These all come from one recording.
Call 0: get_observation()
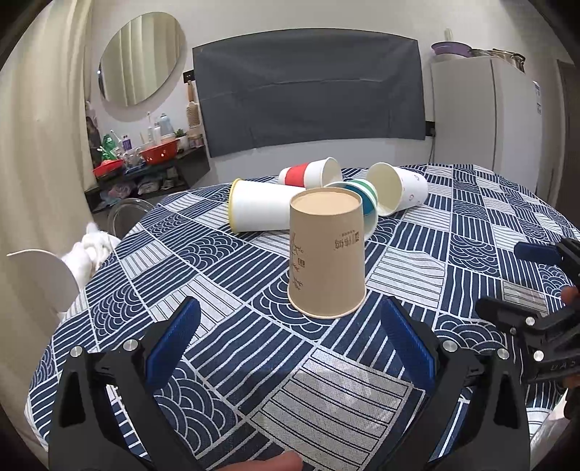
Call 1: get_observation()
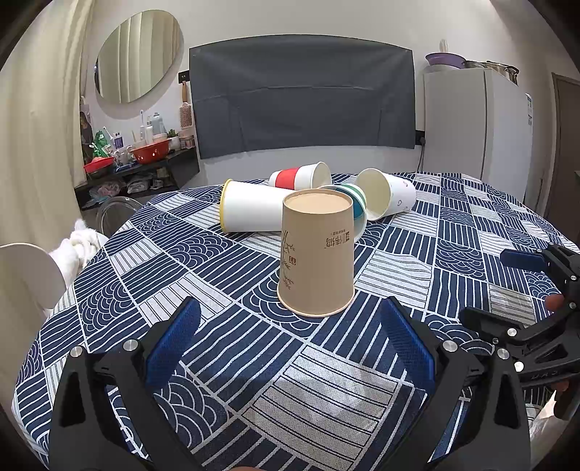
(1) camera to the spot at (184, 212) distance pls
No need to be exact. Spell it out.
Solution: Three hundred seventy-eight millimetres
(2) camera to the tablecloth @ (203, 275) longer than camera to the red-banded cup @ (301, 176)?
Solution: No
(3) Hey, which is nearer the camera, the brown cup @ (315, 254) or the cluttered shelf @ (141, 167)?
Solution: The brown cup
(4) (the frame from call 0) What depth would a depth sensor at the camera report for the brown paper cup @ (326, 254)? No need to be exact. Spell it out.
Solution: One hundred forty-three millimetres
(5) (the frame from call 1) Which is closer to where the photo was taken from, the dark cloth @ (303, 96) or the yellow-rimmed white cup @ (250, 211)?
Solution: The yellow-rimmed white cup
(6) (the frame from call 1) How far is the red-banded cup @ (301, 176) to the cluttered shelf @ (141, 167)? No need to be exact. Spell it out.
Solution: Seven hundred twenty-six millimetres
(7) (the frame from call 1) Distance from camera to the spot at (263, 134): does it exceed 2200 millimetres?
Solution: No
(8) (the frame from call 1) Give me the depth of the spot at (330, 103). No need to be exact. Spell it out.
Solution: Nine hundred eighteen millimetres
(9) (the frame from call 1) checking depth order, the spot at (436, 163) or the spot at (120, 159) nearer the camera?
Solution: The spot at (120, 159)
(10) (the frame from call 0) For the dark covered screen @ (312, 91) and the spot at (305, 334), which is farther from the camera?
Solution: The dark covered screen @ (312, 91)
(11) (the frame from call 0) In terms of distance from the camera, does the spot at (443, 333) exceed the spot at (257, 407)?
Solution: Yes
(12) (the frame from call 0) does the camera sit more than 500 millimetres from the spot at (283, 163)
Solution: Yes
